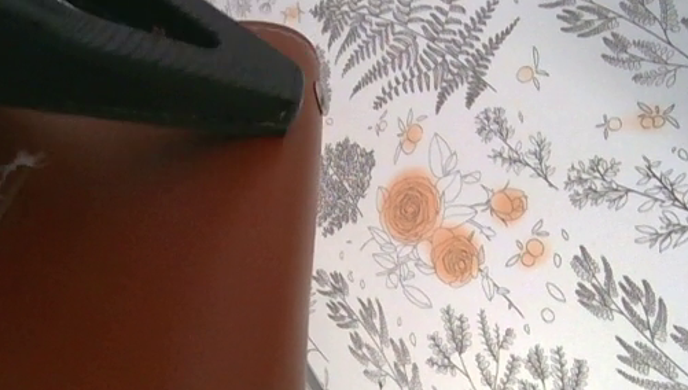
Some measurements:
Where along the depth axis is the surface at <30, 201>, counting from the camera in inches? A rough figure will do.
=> The distance between the lens and the surface at <30, 201> is 3 in.
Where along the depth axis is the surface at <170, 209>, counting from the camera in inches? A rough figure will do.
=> The distance between the lens and the surface at <170, 209> is 3 in.
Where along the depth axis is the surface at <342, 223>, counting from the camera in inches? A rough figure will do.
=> The distance between the lens and the surface at <342, 223> is 15 in.
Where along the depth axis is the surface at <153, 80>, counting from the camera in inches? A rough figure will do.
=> The distance between the lens and the surface at <153, 80> is 3 in.
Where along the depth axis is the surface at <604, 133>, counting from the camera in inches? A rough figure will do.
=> The distance between the lens and the surface at <604, 133> is 11 in.
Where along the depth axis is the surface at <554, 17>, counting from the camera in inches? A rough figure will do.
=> The distance between the lens and the surface at <554, 17> is 12 in.
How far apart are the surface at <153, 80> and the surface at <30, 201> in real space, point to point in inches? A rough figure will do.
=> A string stretched from the surface at <153, 80> to the surface at <30, 201> would measure 1 in.
